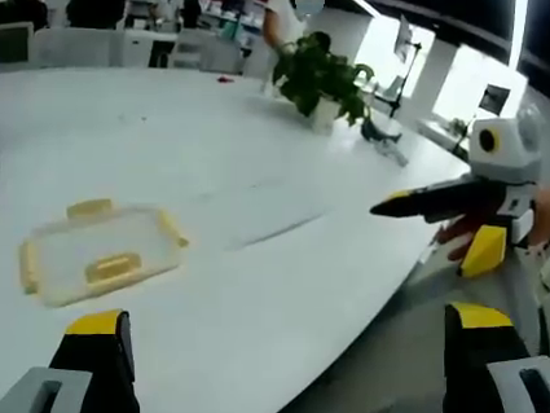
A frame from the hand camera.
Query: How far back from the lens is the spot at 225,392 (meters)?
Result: 0.192 meters
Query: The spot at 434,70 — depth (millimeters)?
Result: 4382 millimeters
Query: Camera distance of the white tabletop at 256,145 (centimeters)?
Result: 63.3 centimeters
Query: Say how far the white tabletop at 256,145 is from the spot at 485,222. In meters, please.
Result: 0.529 meters
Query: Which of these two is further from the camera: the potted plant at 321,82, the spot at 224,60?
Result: the spot at 224,60
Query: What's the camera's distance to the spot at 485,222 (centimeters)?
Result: 17.5 centimeters
